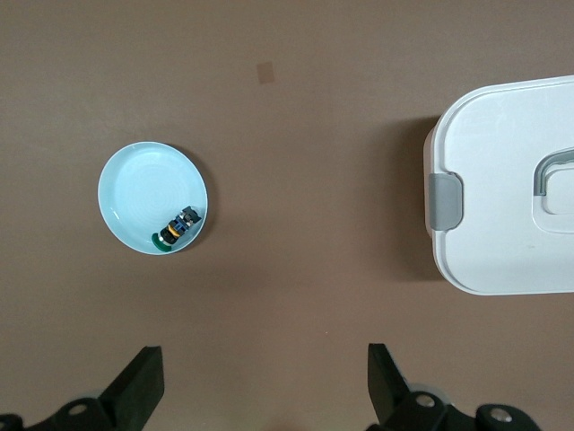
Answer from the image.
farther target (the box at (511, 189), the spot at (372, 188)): spot at (372, 188)
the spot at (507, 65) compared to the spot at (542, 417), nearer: spot at (507, 65)
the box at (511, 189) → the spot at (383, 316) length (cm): 30
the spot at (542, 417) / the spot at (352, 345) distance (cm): 35
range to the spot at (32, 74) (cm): 56
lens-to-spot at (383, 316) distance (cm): 58
